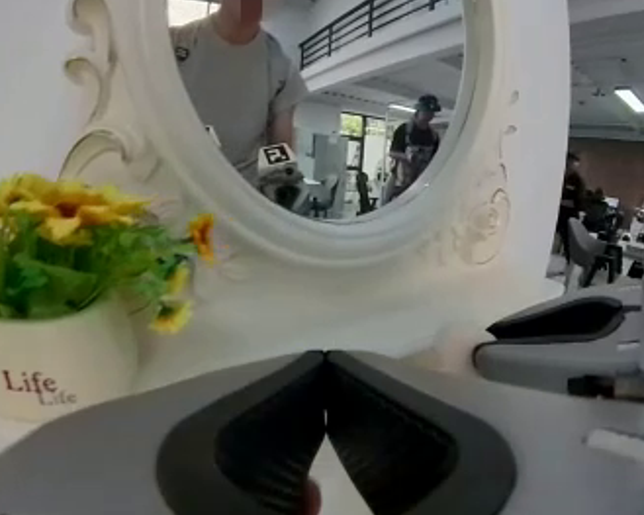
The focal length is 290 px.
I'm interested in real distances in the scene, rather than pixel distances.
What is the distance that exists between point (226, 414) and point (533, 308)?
0.215m

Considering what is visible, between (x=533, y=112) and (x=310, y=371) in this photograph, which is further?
(x=533, y=112)

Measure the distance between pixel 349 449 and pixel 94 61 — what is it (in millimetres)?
318

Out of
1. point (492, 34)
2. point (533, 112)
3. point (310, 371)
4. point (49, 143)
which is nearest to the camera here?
point (310, 371)

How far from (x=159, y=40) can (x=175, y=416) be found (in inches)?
10.87

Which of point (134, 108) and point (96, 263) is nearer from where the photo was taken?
point (96, 263)

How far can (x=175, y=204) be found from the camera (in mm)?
258

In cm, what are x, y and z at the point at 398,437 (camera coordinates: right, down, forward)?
(2.1, 5.0, 7.6)

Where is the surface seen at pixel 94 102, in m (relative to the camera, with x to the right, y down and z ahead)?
(-0.199, -0.127, 0.196)

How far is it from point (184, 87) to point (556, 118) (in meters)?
0.766

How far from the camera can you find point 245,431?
7.2 cm

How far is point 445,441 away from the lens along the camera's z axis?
0.062 metres

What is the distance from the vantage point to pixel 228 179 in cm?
26.4

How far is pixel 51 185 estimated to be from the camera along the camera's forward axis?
0.474ft

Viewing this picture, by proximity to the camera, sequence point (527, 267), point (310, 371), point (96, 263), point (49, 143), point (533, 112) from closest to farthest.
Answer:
point (310, 371) < point (96, 263) < point (49, 143) < point (533, 112) < point (527, 267)

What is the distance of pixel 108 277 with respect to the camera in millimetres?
174

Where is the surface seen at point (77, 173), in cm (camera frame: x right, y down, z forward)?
(-21.8, -6.7, 21.0)

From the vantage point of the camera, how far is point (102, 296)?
0.179 metres

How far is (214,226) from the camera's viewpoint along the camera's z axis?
0.922 feet

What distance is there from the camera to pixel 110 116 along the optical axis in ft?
0.675

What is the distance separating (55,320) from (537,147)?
2.458 feet

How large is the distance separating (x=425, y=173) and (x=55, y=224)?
0.420 metres

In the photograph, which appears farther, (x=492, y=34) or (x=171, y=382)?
(x=492, y=34)
